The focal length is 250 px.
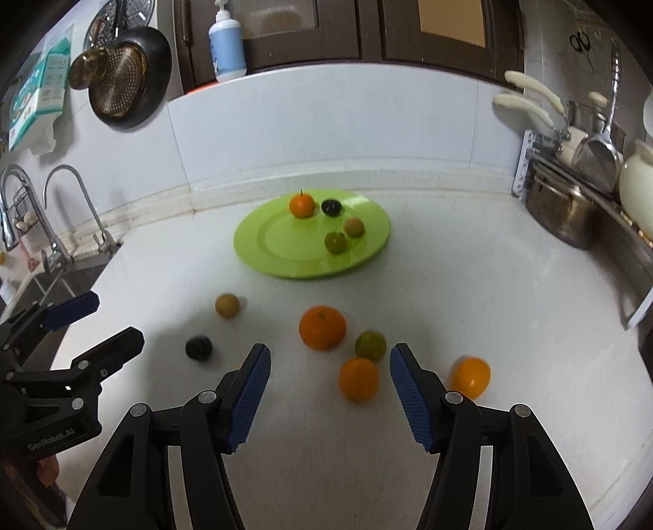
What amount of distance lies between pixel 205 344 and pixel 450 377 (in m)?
0.22

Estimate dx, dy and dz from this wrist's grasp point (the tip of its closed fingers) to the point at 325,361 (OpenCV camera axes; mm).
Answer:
(-6, 35, 81)

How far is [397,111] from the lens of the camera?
35.7 cm

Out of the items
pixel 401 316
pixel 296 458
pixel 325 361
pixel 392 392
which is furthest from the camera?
pixel 401 316

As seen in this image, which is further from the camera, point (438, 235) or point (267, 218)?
point (267, 218)

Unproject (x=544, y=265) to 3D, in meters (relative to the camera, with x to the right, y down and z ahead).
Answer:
(0.321, -0.021, 0.275)

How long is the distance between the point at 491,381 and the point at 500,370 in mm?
16

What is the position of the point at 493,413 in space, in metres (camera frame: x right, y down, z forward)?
(0.057, 0.047, 0.065)

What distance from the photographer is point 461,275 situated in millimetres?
274

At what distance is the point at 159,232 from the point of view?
0.42 m

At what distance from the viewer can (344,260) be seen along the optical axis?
0.28 metres

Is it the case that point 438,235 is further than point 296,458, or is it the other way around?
point 438,235

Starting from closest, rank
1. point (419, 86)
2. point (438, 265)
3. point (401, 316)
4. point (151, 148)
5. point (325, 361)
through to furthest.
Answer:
point (325, 361)
point (401, 316)
point (438, 265)
point (419, 86)
point (151, 148)

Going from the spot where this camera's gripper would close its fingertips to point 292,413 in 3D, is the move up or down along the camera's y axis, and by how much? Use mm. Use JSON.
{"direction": "down", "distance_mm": 69}

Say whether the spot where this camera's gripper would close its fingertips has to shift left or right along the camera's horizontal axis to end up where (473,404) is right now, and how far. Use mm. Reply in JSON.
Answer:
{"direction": "right", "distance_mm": 47}

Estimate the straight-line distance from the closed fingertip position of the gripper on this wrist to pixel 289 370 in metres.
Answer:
0.09

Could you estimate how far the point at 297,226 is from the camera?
36.1cm

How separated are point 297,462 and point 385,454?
64 millimetres

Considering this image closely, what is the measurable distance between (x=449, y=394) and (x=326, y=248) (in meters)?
0.25

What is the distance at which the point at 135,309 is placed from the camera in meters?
0.27

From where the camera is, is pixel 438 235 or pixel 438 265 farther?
pixel 438 235

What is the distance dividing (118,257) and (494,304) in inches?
24.93

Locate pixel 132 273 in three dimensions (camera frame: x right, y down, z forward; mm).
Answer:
(-332, -10, 327)

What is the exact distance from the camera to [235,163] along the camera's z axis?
16.30 inches

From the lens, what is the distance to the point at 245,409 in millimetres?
75

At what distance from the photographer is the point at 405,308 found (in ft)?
0.81

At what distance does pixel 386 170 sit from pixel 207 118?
346mm
